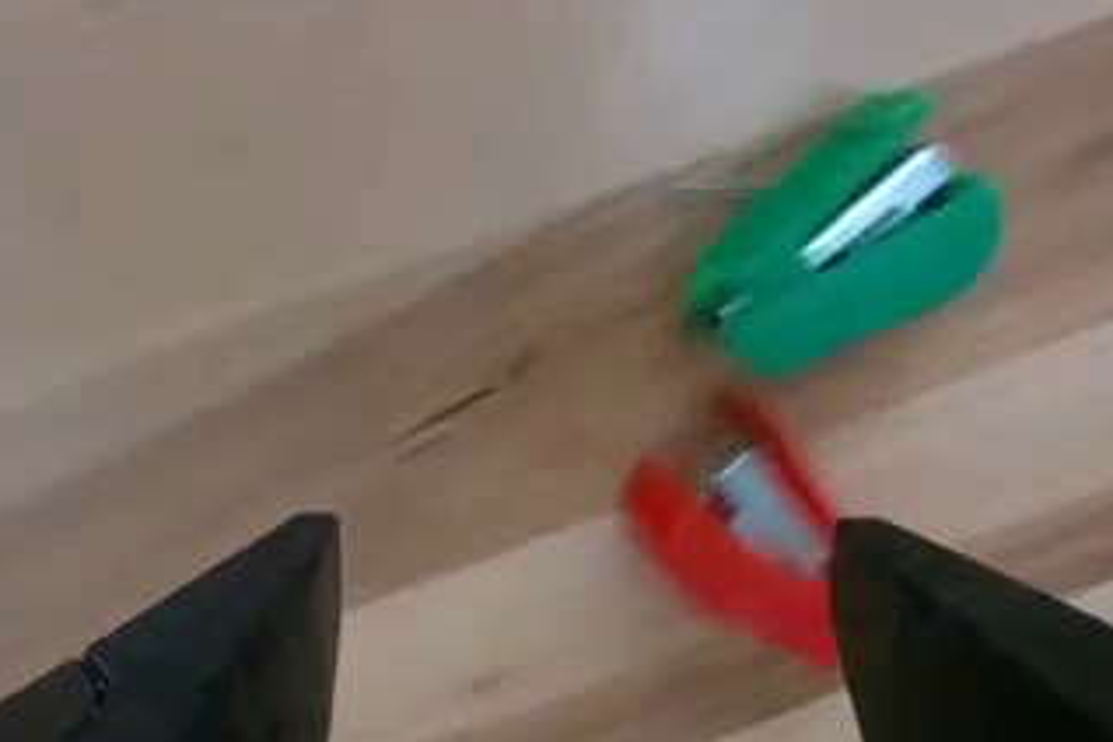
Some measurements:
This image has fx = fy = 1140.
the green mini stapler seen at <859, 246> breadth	1 in
